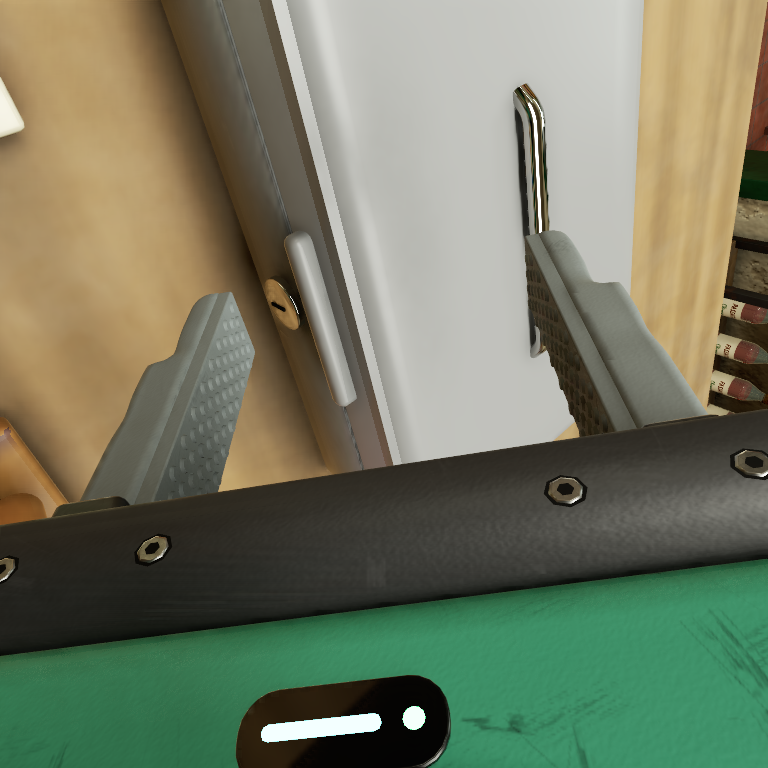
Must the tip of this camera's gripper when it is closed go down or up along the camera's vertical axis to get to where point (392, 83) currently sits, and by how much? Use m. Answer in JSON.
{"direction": "up", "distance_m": 0.062}

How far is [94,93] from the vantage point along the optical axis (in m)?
0.201

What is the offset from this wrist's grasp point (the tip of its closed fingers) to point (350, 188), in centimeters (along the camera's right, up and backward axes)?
(-0.9, 3.4, -1.8)

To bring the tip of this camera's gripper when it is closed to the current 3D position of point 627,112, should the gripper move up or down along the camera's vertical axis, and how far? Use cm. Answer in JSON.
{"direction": "up", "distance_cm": 8.8}

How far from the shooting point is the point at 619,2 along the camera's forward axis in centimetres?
22.6

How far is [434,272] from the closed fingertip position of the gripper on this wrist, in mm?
56

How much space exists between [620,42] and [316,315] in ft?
0.510

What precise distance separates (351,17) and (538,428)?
19.8cm

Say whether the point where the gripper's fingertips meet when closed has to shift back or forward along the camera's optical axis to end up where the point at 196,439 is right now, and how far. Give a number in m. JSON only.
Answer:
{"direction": "back", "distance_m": 0.040}

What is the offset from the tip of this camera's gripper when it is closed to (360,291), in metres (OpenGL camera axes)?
(-0.007, 0.007, -0.038)

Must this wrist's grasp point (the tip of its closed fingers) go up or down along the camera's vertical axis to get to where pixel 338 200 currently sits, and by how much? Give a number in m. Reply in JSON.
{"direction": "up", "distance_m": 0.031}

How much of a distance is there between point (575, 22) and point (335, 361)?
0.144 meters

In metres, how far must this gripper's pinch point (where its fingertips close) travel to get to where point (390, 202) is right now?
0.043

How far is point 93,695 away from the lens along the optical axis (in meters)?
0.062

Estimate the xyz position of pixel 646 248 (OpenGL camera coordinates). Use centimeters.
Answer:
(20.0, 10.3, -47.3)

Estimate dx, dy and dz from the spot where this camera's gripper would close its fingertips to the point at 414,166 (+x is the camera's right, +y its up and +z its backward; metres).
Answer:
(0.010, 0.044, -0.028)

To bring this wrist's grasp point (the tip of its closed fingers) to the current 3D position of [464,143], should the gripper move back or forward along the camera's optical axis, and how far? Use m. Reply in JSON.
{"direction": "forward", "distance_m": 0.038}

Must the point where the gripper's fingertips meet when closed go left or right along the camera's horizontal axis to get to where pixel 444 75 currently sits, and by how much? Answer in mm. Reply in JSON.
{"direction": "right", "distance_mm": 19}

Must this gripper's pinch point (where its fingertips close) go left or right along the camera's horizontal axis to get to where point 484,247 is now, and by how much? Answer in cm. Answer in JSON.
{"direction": "right", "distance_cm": 3.7}

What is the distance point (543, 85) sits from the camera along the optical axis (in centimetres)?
21.6
